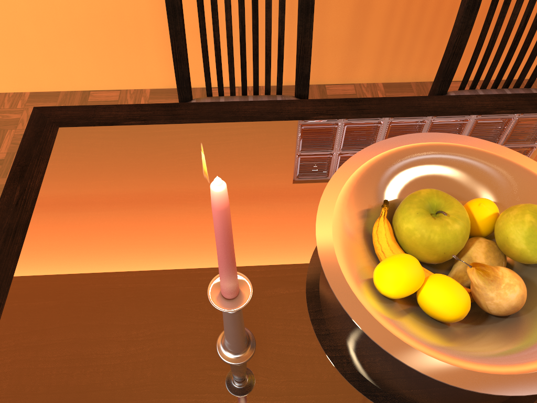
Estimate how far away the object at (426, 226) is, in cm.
55.5
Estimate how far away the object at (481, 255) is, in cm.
54.8
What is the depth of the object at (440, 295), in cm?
49.1
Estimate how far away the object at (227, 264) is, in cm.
38.8
